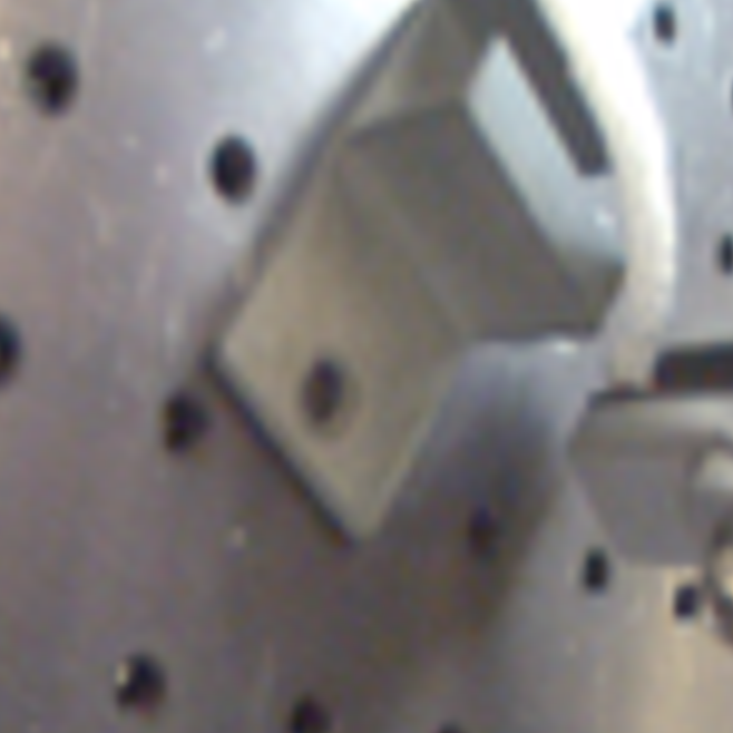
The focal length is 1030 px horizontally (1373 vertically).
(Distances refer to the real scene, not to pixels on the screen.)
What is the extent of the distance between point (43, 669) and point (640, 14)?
4.87 inches

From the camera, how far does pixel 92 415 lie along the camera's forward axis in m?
0.114

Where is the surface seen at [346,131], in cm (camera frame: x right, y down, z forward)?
(-0.3, -2.3, 13.0)

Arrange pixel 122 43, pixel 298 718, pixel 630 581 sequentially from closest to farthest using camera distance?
pixel 122 43 → pixel 298 718 → pixel 630 581

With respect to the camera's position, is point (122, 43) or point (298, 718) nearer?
point (122, 43)

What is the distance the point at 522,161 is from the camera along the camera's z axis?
0.374 ft

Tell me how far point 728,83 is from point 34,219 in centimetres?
13.0

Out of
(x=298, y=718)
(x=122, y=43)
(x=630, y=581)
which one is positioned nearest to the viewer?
(x=122, y=43)

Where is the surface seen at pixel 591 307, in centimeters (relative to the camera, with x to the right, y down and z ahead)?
(2.6, -0.5, 11.9)

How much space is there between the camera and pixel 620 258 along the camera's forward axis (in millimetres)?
122

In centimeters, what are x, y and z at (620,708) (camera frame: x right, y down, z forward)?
(4.2, 4.3, 16.4)

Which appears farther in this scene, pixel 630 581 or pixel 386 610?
pixel 630 581

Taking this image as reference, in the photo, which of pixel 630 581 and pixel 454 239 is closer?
pixel 454 239

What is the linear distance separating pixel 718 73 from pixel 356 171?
8.6 cm

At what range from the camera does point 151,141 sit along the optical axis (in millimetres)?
118

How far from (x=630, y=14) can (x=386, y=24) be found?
0.048 m

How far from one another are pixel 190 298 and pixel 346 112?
0.029 meters

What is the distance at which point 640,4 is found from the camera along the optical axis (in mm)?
164

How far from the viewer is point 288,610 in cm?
12.9

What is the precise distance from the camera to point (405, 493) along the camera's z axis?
5.49 inches

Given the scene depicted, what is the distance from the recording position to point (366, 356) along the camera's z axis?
0.431 feet

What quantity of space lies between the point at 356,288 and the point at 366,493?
2.0 cm

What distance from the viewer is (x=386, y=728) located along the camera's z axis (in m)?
0.137
